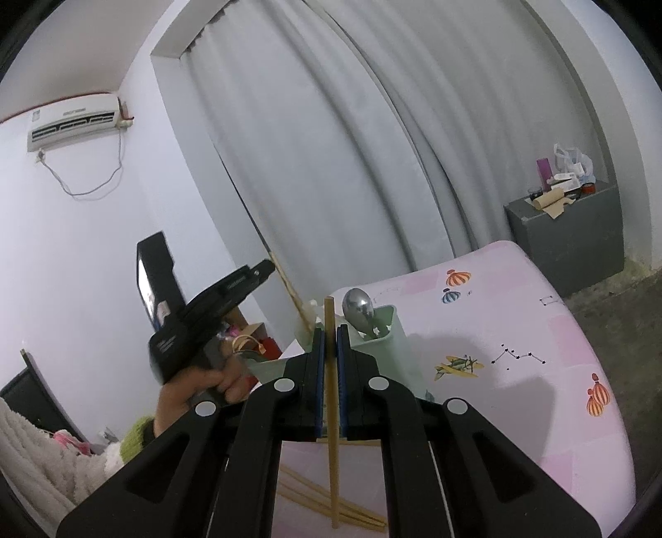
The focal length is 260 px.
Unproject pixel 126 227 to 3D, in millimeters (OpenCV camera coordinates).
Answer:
(-1358, -313, 1300)

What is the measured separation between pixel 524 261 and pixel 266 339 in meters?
1.316

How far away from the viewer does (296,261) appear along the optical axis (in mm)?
1479

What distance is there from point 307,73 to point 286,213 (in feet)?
2.531

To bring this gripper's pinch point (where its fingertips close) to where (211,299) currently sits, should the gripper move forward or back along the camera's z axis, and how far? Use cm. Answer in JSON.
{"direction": "forward", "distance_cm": 5.6}

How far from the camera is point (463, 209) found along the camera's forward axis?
966 millimetres

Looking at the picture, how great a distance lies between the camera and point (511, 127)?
2.664 feet

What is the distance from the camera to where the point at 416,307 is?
0.498 metres

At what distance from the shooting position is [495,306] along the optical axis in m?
0.351

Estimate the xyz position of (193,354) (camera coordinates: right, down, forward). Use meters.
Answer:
(-0.109, 0.065, 0.178)

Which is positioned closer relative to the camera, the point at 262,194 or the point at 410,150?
the point at 410,150

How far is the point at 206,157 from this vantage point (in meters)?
1.302

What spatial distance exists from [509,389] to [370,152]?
1021 millimetres

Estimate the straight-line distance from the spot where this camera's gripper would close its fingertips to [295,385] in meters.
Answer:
0.055

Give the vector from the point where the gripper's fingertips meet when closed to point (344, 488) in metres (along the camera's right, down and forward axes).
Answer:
(0.017, 0.193, 0.071)

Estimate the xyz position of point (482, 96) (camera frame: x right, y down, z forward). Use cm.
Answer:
(71.9, -82.4, 80.3)

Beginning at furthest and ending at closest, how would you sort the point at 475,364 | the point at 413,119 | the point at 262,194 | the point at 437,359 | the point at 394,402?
the point at 262,194 → the point at 413,119 → the point at 437,359 → the point at 475,364 → the point at 394,402

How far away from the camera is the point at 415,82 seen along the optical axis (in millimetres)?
806

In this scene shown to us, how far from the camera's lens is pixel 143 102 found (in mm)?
1115

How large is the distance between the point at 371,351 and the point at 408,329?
0.855 feet

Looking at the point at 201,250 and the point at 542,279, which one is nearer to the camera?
the point at 542,279

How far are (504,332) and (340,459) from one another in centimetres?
27.7

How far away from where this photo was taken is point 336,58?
865mm

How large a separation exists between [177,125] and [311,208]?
3.316 ft

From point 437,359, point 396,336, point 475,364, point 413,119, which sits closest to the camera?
point 396,336

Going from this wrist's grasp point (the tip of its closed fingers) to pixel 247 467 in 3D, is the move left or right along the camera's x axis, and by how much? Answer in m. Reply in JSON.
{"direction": "left", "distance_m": 0.019}
